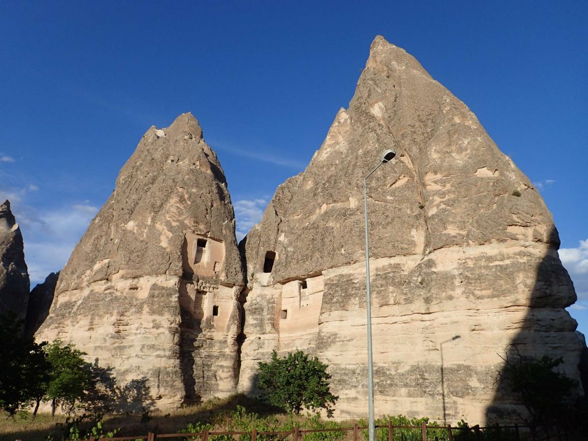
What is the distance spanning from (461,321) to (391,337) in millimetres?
3348

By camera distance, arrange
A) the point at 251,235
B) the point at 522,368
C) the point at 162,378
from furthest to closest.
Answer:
the point at 251,235
the point at 162,378
the point at 522,368

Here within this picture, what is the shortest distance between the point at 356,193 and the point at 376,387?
10690 millimetres

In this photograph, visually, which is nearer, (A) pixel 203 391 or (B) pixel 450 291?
(B) pixel 450 291

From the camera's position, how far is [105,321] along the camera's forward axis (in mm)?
28641

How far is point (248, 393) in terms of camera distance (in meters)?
28.7

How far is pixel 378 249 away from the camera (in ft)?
81.6

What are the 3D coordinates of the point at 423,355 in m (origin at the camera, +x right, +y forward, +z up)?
(5.82, 21.59, -6.06)

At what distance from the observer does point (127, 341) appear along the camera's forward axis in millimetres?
27625

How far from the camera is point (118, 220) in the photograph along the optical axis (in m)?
33.7

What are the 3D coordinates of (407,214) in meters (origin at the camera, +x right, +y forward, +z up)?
(5.93, 25.09, 0.32)

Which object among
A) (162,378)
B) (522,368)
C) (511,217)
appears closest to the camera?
(522,368)

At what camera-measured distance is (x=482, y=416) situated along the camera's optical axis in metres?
19.4

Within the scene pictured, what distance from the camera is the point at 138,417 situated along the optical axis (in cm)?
2442

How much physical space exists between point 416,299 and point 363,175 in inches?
329

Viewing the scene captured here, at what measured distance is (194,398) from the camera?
27.7 m

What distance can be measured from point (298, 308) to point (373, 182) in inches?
351

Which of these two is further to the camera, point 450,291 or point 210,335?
point 210,335

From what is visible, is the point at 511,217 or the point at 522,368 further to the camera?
the point at 511,217

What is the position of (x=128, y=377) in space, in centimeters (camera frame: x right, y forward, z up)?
(-909, 2634, -862)

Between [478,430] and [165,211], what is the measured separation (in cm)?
2222

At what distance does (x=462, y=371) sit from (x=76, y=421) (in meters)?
16.1

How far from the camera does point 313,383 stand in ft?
77.5
